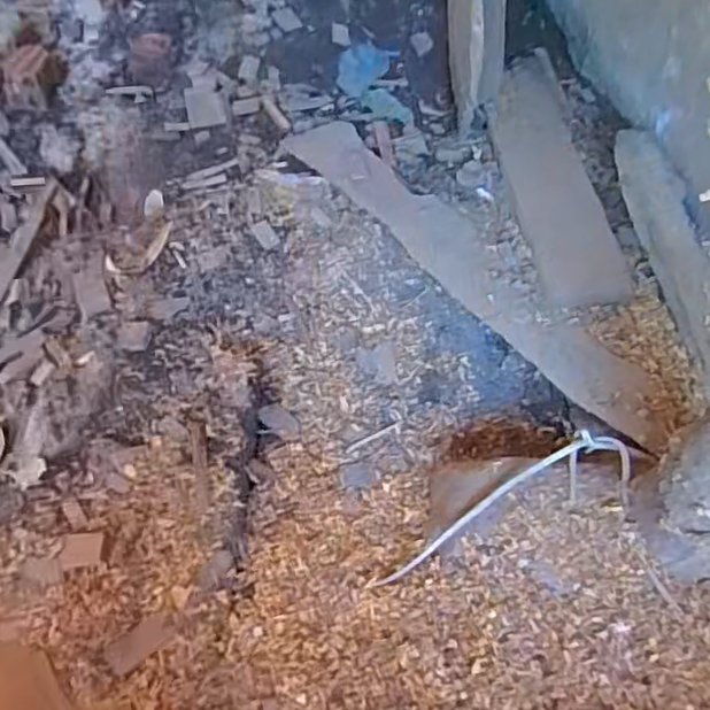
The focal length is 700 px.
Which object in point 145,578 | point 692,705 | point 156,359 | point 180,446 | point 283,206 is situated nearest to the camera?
point 692,705

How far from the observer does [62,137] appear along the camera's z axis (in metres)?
1.239

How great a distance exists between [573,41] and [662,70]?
27.7cm

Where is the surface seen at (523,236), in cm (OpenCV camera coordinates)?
(26.5, -18.7, 109.9)

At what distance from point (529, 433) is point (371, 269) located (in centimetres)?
34.4

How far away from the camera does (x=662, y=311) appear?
3.367ft

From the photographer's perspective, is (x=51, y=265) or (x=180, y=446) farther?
(x=51, y=265)

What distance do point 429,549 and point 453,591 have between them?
54mm

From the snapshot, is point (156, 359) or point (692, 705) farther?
point (156, 359)

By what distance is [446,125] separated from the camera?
130.0 cm

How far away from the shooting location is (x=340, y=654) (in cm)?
80.4

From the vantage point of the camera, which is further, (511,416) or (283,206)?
(283,206)

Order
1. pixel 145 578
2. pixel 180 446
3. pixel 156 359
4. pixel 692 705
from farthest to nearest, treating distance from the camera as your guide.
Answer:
pixel 156 359
pixel 180 446
pixel 145 578
pixel 692 705

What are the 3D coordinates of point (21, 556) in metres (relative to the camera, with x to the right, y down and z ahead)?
(-0.416, 0.251, 0.869)

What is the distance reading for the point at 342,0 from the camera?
1.467 m

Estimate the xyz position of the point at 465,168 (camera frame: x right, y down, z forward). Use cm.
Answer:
(19.0, -32.0, 119.4)

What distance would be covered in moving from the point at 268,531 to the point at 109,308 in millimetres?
441

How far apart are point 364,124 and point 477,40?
0.239 m

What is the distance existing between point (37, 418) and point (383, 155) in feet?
2.291

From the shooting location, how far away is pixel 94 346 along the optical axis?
3.431 feet

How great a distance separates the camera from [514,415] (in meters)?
1.029

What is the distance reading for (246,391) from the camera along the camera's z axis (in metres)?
0.953

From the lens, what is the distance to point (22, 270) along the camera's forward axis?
43.22 inches
